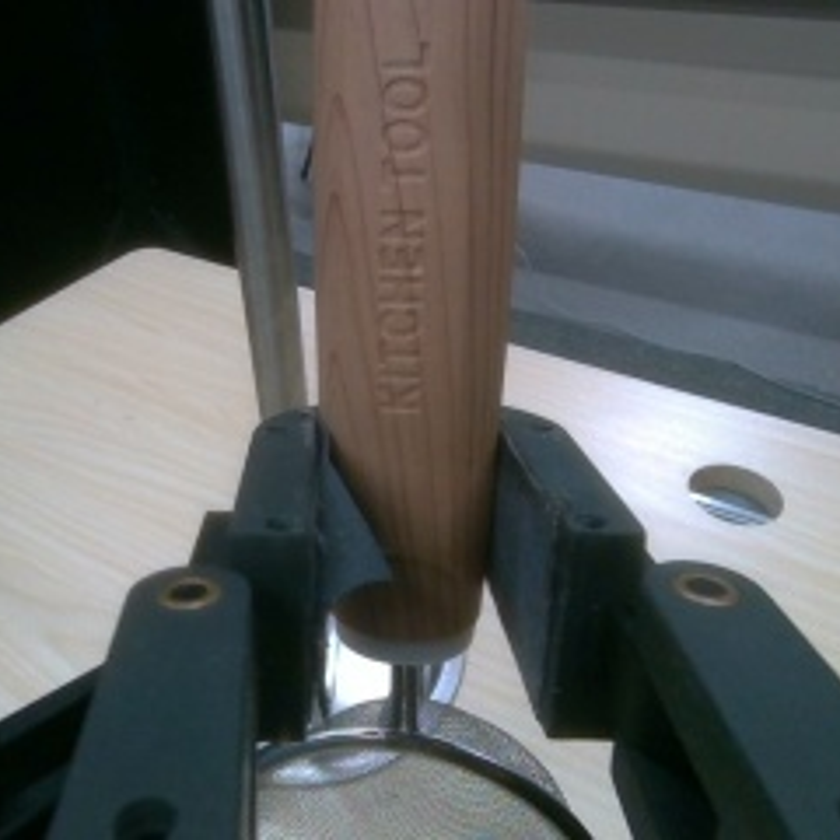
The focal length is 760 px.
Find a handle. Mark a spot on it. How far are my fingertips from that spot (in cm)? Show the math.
Where the fingertips would meet: at (391, 463), depth ≈ 11.2 cm
Handle: at (414, 299), depth ≈ 8.8 cm
Forward = object depth − fingertip depth = 8.8 − 11.2 = -2.4 cm
Right of the fingertips ≈ 0.1 cm
Down from the fingertips ≈ -2.0 cm
Total distance = √(forward² + right² + down²) = √((-2.4)² + 0.1² + (-2.0)²) = 3.1 cm
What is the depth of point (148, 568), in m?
0.408
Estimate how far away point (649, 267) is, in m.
2.076
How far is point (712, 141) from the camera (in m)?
1.517
